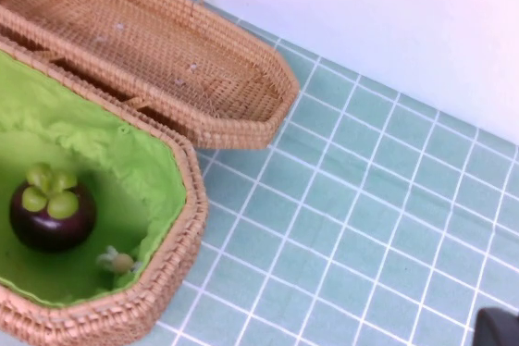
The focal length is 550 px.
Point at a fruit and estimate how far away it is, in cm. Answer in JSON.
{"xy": [51, 204], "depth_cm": 48.3}
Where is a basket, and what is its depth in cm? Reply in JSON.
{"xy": [113, 26], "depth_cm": 60.0}
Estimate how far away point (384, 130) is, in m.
0.62
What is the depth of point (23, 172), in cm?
51.8
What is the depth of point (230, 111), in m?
0.59
